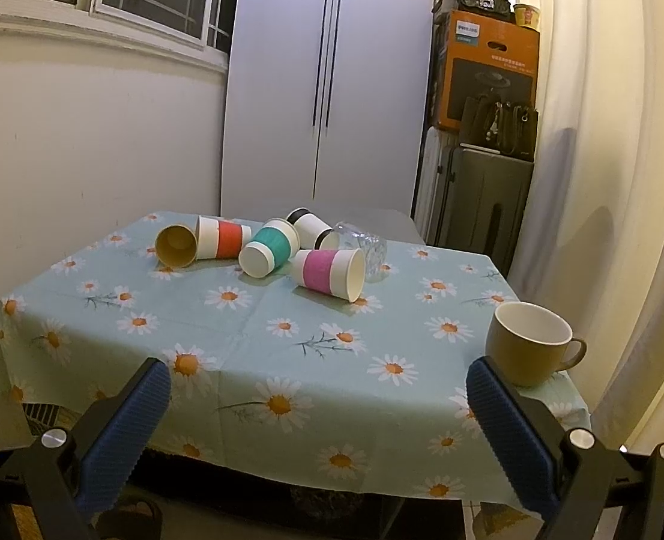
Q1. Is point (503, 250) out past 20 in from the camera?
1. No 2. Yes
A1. 2.

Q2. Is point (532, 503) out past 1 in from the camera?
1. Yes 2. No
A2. 1.

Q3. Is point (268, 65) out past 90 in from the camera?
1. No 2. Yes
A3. 1.

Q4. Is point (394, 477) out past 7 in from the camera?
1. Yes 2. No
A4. 1.

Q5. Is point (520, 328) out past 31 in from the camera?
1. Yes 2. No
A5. 2.

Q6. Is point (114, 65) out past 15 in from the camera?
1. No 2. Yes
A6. 2.

